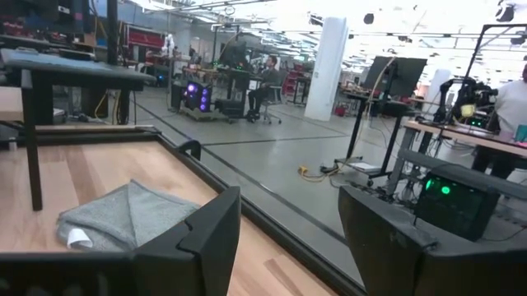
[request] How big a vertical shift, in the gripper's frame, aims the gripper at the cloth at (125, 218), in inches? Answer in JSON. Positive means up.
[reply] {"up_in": -6.9}
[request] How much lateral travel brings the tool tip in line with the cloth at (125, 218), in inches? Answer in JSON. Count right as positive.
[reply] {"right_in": -8.4}
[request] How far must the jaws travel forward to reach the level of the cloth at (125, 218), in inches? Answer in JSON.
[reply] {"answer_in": 9.1}
